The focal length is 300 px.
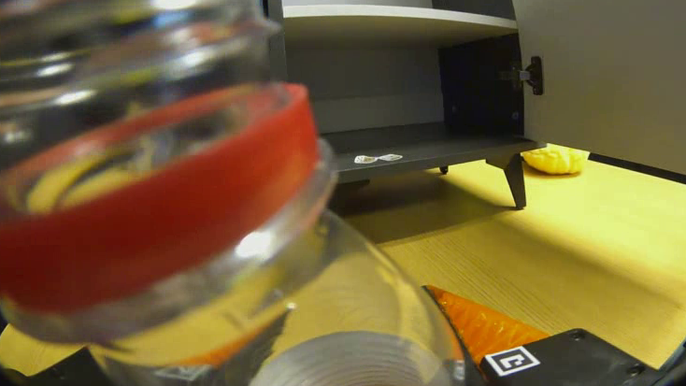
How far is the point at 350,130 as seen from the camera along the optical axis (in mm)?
582

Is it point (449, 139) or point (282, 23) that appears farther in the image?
point (449, 139)

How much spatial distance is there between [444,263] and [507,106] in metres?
0.298

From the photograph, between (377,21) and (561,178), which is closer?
(377,21)

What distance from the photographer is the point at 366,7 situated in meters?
0.274

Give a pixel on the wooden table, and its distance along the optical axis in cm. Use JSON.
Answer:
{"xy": [588, 250], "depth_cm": 29.7}

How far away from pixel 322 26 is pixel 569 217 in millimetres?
501

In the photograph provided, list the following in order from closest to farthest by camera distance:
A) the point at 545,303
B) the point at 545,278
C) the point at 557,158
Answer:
the point at 545,303 → the point at 545,278 → the point at 557,158

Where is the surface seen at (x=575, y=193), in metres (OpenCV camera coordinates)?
(0.464, 0.021, 0.468)

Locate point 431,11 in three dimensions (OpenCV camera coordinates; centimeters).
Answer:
(10.9, -24.5, 28.7)

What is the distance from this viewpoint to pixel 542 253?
1.054 ft

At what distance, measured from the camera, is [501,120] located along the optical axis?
1.430 ft

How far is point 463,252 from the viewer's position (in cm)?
36.3

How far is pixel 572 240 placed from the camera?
32.9cm

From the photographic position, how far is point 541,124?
13.67 inches

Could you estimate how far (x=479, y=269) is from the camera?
0.322 meters

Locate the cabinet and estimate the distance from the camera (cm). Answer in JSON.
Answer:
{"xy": [392, 26], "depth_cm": 33.7}

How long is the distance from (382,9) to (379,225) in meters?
0.346

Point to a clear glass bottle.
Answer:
(186,204)

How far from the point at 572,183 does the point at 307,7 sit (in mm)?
634
